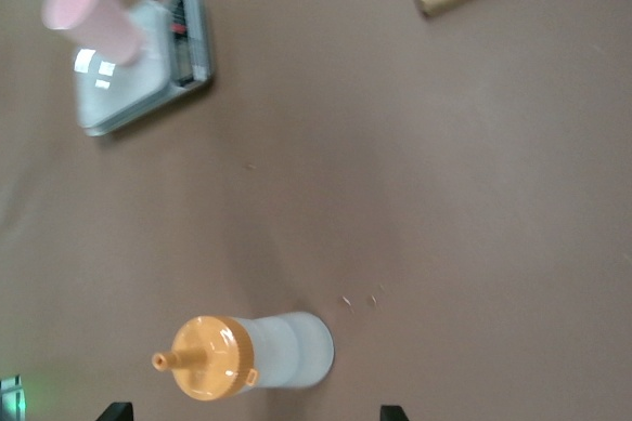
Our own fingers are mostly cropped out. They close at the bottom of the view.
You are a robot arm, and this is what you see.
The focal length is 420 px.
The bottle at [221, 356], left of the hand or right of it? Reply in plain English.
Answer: Left!
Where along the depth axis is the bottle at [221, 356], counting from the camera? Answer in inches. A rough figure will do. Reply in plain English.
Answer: Depth: 10 in.
